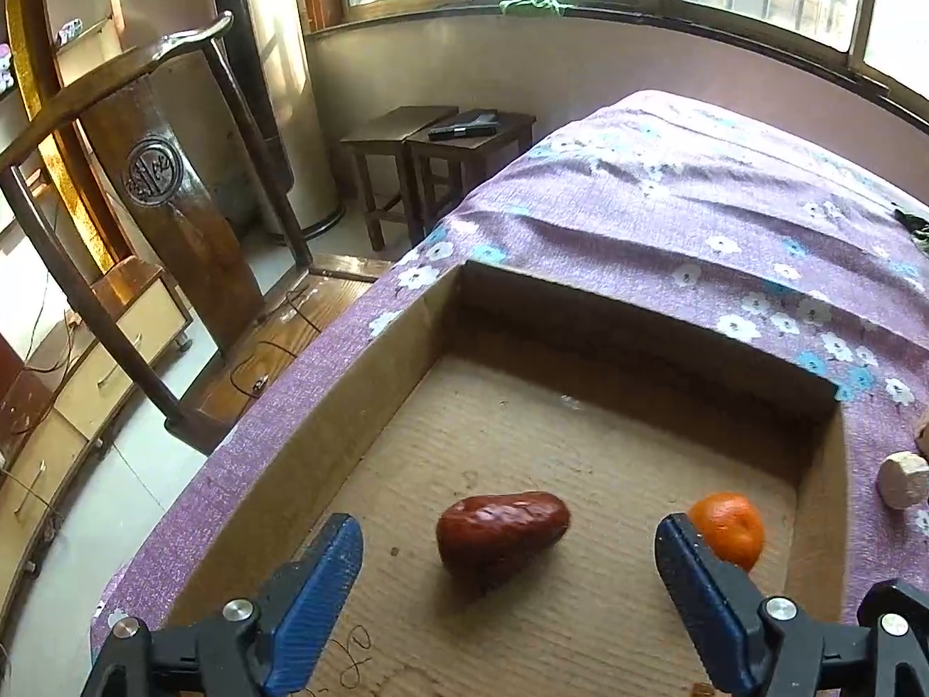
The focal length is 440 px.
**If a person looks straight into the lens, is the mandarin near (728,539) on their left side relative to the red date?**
Yes

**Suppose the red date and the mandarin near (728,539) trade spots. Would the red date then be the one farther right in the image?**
Yes

